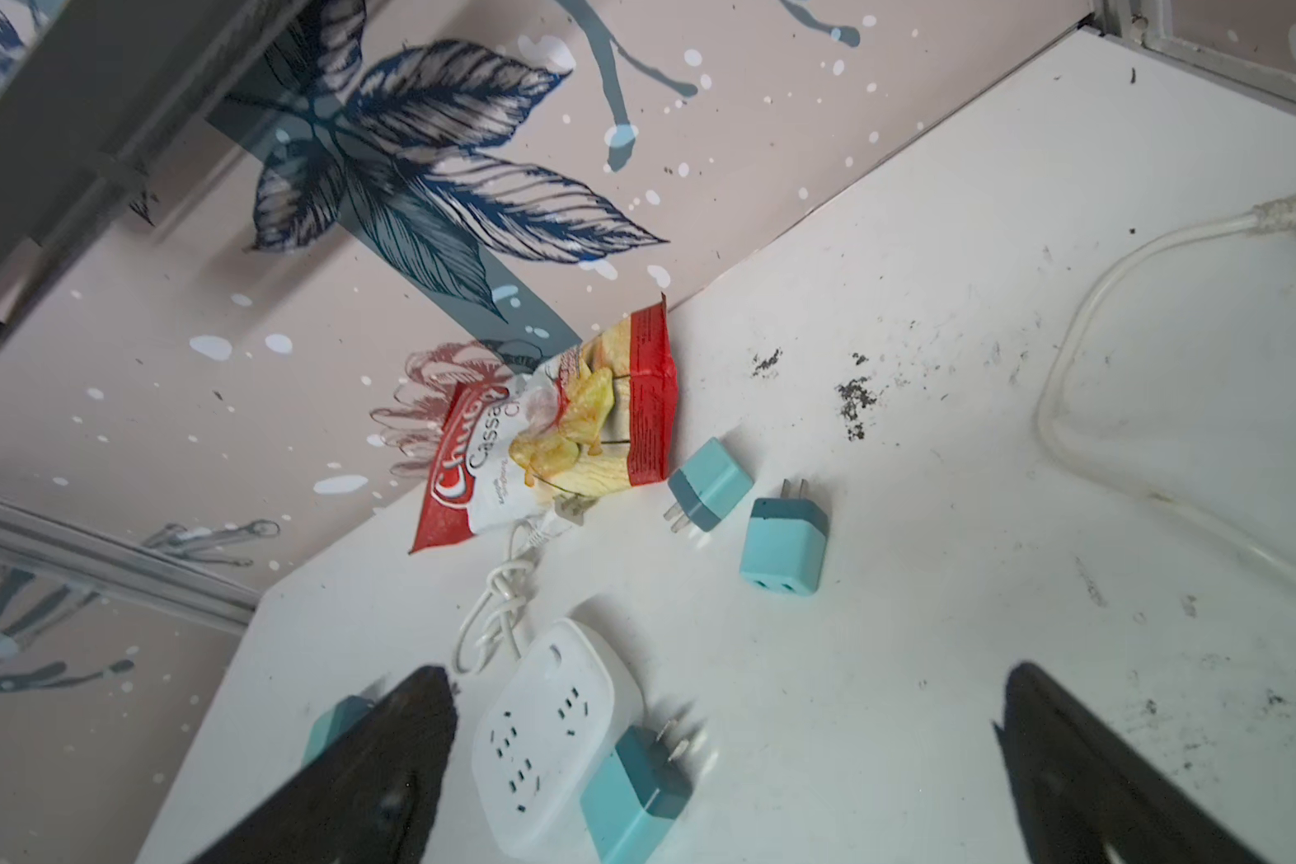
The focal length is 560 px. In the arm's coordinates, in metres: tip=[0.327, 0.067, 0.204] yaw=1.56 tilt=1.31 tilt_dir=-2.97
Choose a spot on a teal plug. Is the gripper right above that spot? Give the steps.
Teal plug: pixel (639, 791)
Spot straight below the gripper: (1006, 841)
Offset right in the picture ≈ -0.159 m
Offset up in the picture ≈ 0.027 m
Picture right, in the arm's axes = (cos(yaw), sin(yaw)) = (cos(1.56), sin(1.56)) = (0.011, 1.000)
Picture up, in the arm's axes = (-sin(yaw), cos(yaw)) = (-1.000, 0.011)
Move = offset right × picture right + offset up × picture up = -0.159 × (0.011, 1.000) + 0.027 × (-1.000, 0.011) = (-0.029, -0.159) m
New position = tip + move = (0.327, 0.067) + (-0.029, -0.159) = (0.298, -0.092) m
Distance to move = √((-0.029)² + (-0.159)²) = 0.162 m
Lined up (within 0.02 m)? 0.162 ≥ 0.02, so no
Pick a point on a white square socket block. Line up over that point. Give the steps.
White square socket block: pixel (551, 726)
Spot straight below the gripper: (1006, 841)
Offset right in the picture ≈ -0.225 m
Offset up in the picture ≈ 0.063 m
Picture right, in the arm's axes = (cos(yaw), sin(yaw)) = (cos(1.56), sin(1.56)) = (0.011, 1.000)
Picture up, in the arm's axes = (-sin(yaw), cos(yaw)) = (-1.000, 0.011)
Move = offset right × picture right + offset up × picture up = -0.225 × (0.011, 1.000) + 0.063 × (-1.000, 0.011) = (-0.065, -0.224) m
New position = tip + move = (0.327, 0.067) + (-0.065, -0.224) = (0.262, -0.157) m
Distance to move = √((-0.065)² + (-0.224)²) = 0.233 m
Lined up before moving (within 0.02 m)? 0.233 ≥ 0.02, so no
